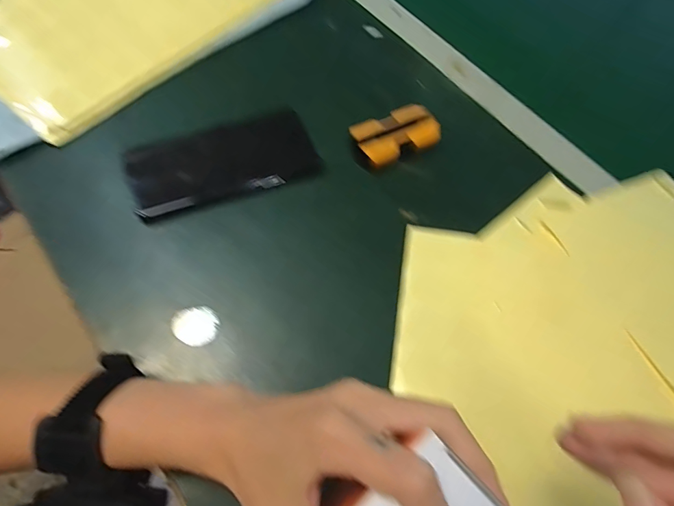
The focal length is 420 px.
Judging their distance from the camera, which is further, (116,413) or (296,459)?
(116,413)

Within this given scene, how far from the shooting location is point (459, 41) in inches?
32.93

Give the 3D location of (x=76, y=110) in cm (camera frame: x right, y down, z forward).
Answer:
(-22.8, -12.5, 36.4)

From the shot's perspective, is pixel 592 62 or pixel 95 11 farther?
pixel 592 62

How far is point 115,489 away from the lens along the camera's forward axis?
23.5 centimetres

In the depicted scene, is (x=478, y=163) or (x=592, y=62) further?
(x=592, y=62)

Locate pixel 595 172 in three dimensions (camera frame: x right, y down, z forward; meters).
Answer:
(0.237, -0.074, 0.380)

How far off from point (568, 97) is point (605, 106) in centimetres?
6.6

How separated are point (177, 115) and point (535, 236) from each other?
33.0 centimetres

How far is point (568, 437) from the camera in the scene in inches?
6.89

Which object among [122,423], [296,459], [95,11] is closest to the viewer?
[296,459]

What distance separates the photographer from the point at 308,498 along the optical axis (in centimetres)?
17.6

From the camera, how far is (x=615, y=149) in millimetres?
758

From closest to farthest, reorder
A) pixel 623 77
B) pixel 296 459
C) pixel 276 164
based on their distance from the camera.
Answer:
pixel 296 459, pixel 276 164, pixel 623 77

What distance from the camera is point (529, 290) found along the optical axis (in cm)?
31.6

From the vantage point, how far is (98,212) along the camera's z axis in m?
0.329

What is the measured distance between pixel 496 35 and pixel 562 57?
12.9 cm

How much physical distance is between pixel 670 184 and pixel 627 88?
1.479 ft

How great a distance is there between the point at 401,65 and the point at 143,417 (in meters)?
0.394

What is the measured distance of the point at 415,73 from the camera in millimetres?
431

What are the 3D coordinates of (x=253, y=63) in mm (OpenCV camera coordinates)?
(-80, -182, 398)

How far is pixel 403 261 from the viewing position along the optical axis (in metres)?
0.327

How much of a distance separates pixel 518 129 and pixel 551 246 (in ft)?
0.422
